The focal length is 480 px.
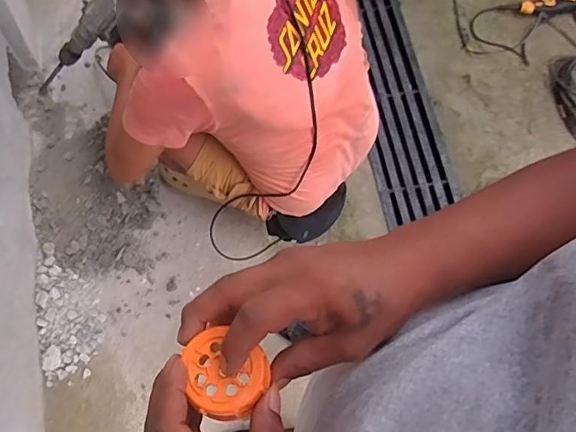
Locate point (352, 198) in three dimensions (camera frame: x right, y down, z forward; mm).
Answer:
(176, -45, 1480)

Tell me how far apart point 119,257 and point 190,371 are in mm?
1050

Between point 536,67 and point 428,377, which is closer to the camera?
point 428,377

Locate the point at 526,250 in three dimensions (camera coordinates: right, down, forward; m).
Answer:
(0.146, 0.024, 0.335)

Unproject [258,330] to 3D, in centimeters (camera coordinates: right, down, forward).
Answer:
(-1.9, 6.7, 27.3)

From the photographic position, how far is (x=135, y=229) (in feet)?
4.251

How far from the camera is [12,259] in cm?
101.5

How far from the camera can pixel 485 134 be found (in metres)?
1.658

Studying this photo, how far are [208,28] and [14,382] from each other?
2.655 feet

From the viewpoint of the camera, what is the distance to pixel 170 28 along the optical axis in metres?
1.119

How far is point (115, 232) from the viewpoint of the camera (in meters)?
1.277

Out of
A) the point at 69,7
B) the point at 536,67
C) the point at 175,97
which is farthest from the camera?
the point at 536,67

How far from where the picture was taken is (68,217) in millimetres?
1239

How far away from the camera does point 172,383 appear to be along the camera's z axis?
0.890 feet

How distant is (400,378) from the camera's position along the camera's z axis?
286 millimetres

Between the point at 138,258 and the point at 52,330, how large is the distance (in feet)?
0.982

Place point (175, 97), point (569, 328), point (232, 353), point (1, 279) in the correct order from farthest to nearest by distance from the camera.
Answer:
1. point (1, 279)
2. point (175, 97)
3. point (232, 353)
4. point (569, 328)

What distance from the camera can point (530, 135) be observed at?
167.6cm

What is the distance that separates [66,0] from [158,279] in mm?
997

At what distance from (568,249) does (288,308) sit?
154 mm

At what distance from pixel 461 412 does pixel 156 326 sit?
109.8 cm

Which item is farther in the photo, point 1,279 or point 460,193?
point 460,193

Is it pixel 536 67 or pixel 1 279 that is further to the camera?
pixel 536 67
